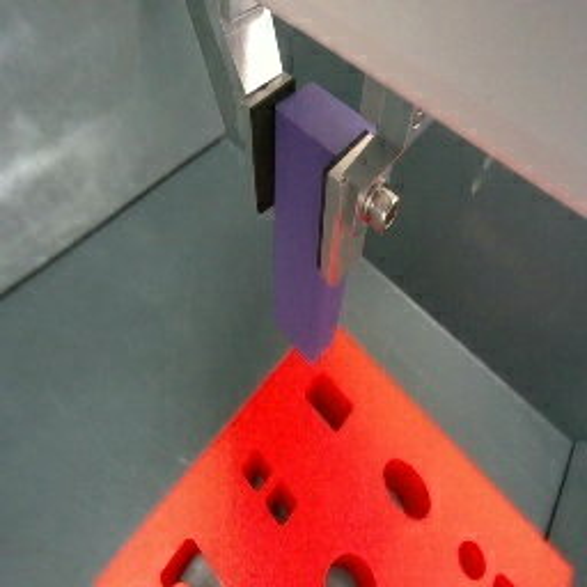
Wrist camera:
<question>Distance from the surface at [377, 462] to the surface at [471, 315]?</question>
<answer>175mm</answer>
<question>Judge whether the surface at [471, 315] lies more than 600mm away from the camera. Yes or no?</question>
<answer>no</answer>
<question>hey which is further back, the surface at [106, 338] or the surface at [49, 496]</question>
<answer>the surface at [106, 338]</answer>
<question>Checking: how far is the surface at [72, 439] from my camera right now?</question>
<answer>314mm</answer>
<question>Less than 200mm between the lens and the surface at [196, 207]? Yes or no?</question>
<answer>no</answer>
